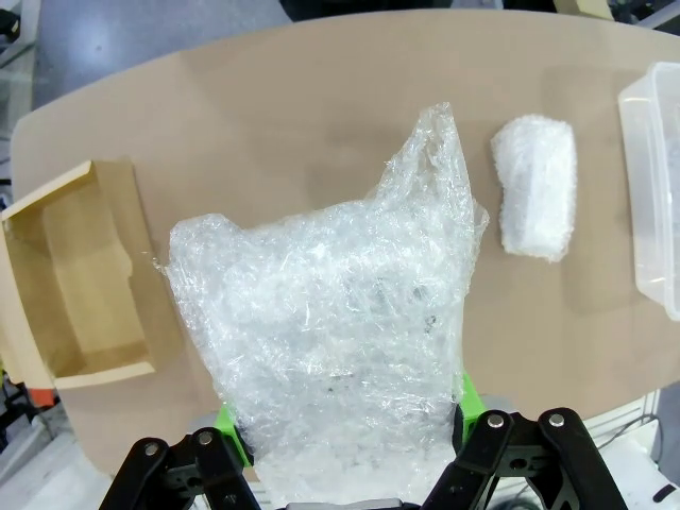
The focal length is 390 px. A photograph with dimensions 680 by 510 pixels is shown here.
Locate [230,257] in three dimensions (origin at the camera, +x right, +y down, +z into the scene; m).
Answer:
(-0.031, -0.001, 0.101)

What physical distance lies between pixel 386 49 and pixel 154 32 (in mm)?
1328

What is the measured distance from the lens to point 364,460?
0.396 feet

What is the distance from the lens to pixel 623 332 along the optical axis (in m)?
0.459

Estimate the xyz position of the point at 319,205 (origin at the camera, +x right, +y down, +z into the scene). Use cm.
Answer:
(-2.9, -6.4, 43.8)

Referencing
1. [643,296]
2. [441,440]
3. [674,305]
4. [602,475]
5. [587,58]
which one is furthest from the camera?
[643,296]

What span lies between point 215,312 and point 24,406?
2090mm

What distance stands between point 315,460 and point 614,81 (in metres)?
0.581

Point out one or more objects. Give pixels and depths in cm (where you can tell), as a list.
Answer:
- open cardboard box (80, 281): 44.9 cm
- held wrapped clock (330, 352): 10.3 cm
- clear bin (653, 191)
- tabletop (299, 118): 42.3 cm

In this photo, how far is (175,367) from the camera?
0.470 metres

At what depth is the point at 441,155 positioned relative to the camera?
0.102 meters

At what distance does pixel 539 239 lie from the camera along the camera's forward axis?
1.198 feet

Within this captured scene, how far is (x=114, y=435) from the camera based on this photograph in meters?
0.490

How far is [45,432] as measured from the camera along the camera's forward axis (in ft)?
4.545

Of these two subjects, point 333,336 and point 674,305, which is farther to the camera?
point 674,305

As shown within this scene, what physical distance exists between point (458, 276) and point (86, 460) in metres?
1.955

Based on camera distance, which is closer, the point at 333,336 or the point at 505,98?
the point at 333,336

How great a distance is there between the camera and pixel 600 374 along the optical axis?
1.538 ft
